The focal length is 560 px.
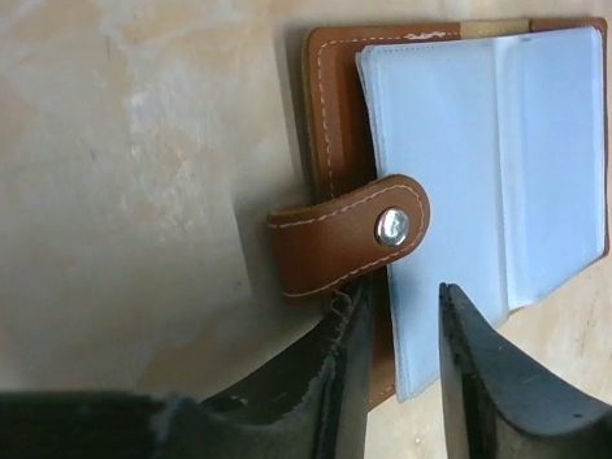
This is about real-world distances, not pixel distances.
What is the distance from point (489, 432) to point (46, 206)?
84 millimetres

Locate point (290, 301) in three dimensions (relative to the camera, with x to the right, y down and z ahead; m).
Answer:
(-0.003, 0.017, 0.134)

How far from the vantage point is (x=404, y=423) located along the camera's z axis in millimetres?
176

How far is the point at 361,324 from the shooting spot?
0.128 m

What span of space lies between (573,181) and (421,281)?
94 millimetres

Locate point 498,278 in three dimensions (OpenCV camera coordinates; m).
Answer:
(0.065, 0.017, 0.181)

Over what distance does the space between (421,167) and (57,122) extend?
8.6cm

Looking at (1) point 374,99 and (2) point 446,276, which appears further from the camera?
(2) point 446,276

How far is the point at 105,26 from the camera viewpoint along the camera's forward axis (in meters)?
0.108

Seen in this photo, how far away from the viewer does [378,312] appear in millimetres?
151

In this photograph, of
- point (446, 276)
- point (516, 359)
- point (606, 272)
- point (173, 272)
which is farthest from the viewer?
point (606, 272)

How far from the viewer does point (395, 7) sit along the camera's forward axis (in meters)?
0.150

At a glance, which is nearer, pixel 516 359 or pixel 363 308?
pixel 516 359

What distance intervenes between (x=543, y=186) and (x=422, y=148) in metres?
0.070

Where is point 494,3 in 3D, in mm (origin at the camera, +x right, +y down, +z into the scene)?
(62, -75, 176)

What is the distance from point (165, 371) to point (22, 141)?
0.053 m

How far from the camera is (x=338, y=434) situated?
0.102 metres

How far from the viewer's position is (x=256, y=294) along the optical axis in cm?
13.6

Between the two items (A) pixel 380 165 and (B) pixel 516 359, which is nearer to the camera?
(B) pixel 516 359

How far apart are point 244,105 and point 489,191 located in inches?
3.33

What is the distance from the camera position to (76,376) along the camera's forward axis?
11.4 centimetres

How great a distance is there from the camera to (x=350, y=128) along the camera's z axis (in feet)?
0.449

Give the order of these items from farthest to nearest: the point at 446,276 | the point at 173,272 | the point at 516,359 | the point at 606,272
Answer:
the point at 606,272, the point at 446,276, the point at 173,272, the point at 516,359
